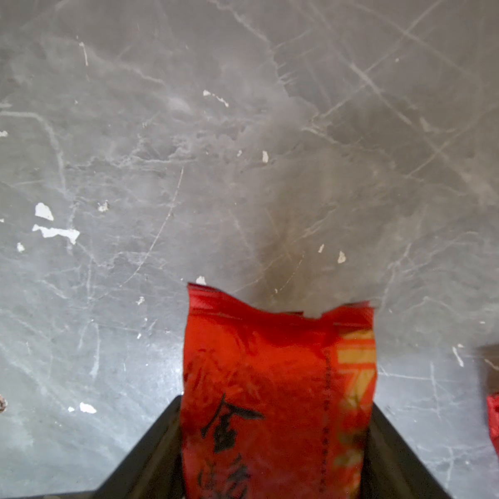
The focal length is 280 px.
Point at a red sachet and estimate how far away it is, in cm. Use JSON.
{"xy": [280, 373], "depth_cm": 7.4}
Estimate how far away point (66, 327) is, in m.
0.142
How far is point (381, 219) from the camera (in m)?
0.123
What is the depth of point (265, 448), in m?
0.074
